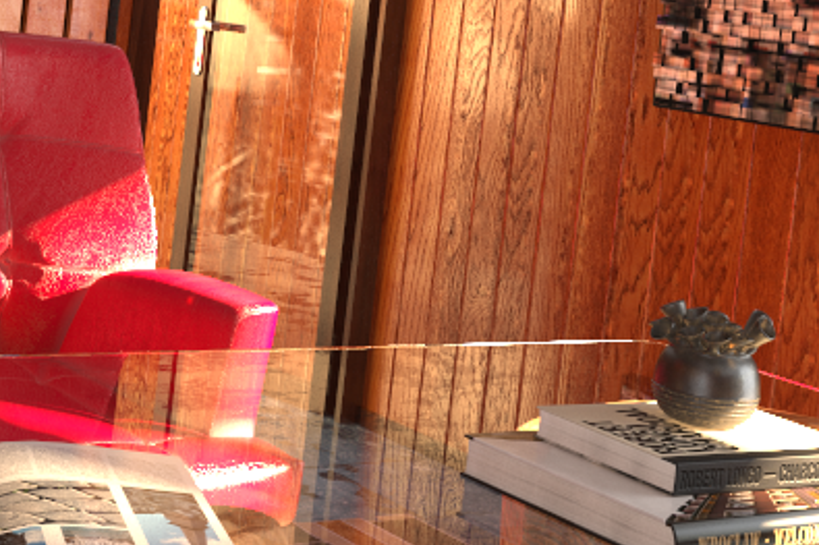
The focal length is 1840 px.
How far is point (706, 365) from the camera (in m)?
1.70
